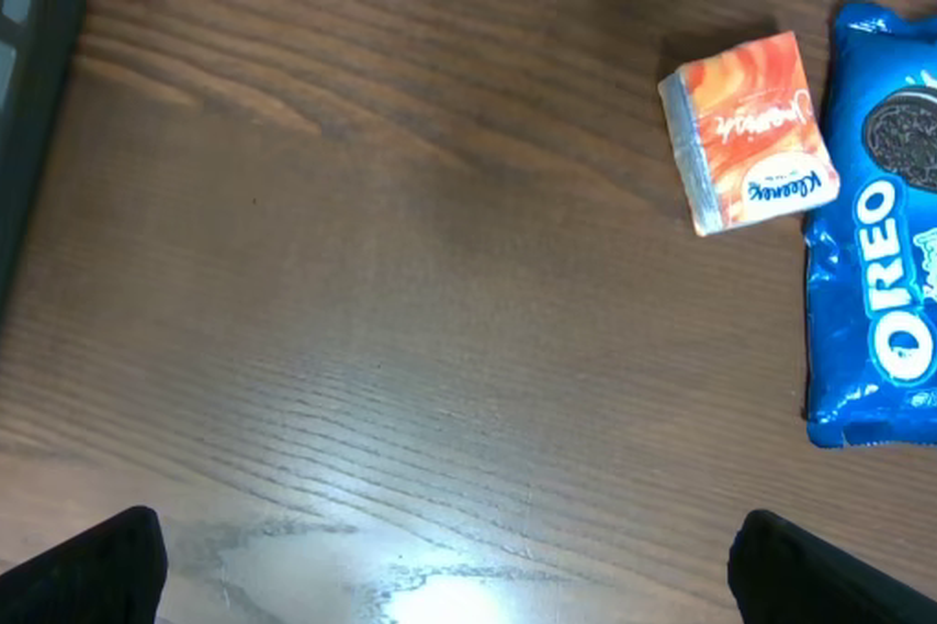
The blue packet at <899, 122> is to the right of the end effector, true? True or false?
true
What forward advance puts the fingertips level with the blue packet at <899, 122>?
18.6 cm
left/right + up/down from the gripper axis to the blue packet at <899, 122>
right: 18.7 cm; up: 4.3 cm
